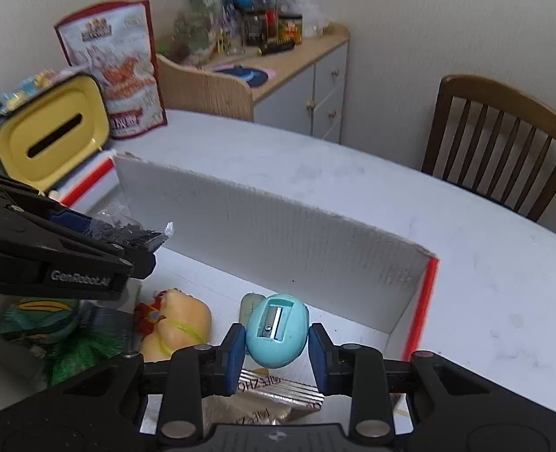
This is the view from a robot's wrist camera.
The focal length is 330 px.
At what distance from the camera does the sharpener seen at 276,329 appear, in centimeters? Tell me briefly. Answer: From the viewpoint of this photo, the sharpener seen at 276,329 is 13.2 centimeters away.
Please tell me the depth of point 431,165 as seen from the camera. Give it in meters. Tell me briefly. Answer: Measured from the camera, point 431,165 is 0.920 meters away.
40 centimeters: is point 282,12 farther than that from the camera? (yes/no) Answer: yes
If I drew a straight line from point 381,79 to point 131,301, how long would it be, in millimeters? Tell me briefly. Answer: The segment joining point 381,79 and point 131,301 has a length of 984 millimeters.
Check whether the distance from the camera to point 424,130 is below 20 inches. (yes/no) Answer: no
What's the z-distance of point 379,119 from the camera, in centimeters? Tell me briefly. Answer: Point 379,119 appears at a camera distance of 104.4 centimeters.
